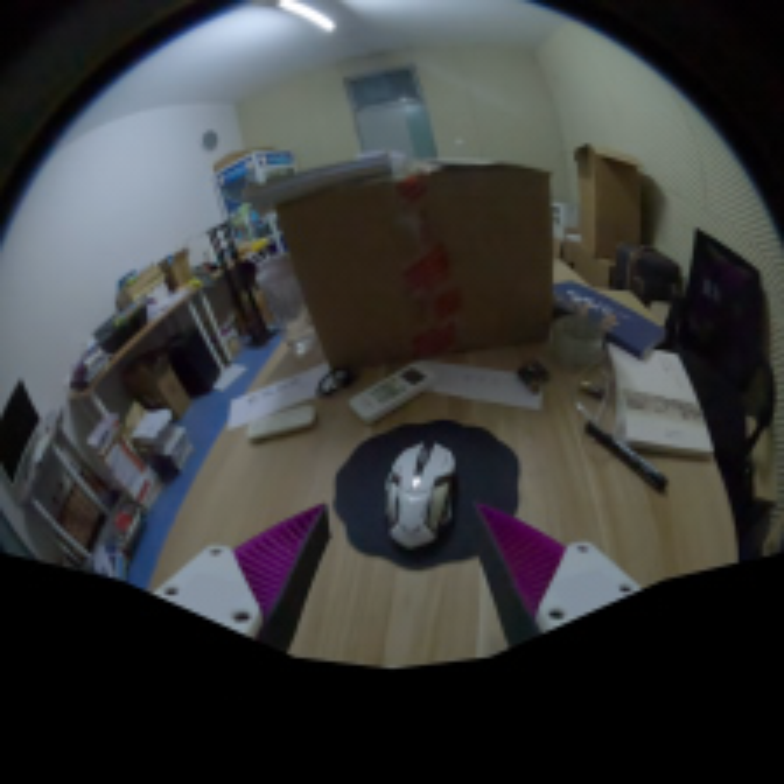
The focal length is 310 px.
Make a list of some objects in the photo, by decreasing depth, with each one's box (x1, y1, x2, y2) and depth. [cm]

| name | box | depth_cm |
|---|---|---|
| cardboard box | [564, 234, 616, 287] | 189.0 |
| cardboard box | [168, 248, 192, 290] | 181.6 |
| cardboard box | [122, 354, 192, 420] | 153.9 |
| clear glass cup | [256, 256, 315, 357] | 53.8 |
| white paper sheet | [228, 364, 329, 430] | 53.3 |
| black cable | [318, 368, 354, 396] | 51.4 |
| white paper sheet | [427, 364, 542, 410] | 46.1 |
| white remote control | [248, 406, 315, 441] | 46.0 |
| white remote control | [350, 364, 434, 424] | 45.6 |
| blue book | [553, 280, 665, 360] | 43.4 |
| cardboard box | [276, 164, 553, 368] | 41.9 |
| clear glass cup | [550, 315, 606, 371] | 41.9 |
| black mouse pad | [332, 420, 518, 570] | 33.6 |
| white computer mouse | [385, 444, 455, 550] | 29.5 |

